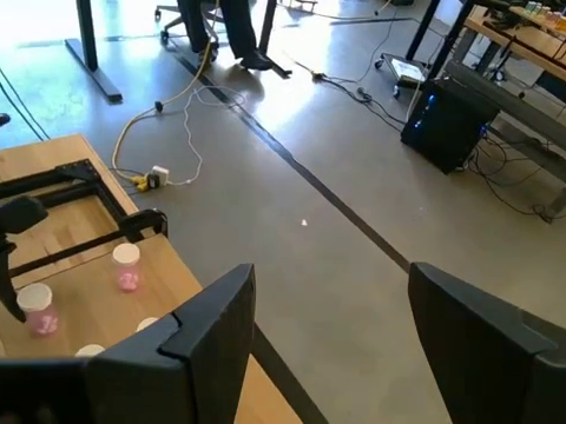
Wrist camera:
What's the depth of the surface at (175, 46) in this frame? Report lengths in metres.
3.04

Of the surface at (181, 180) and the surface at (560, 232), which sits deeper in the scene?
surface at (560, 232)

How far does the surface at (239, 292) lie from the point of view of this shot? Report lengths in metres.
0.09

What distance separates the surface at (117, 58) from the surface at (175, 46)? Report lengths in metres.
0.49

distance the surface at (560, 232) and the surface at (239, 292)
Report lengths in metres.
3.02

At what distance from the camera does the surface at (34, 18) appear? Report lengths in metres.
2.85

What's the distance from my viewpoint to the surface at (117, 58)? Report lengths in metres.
2.73

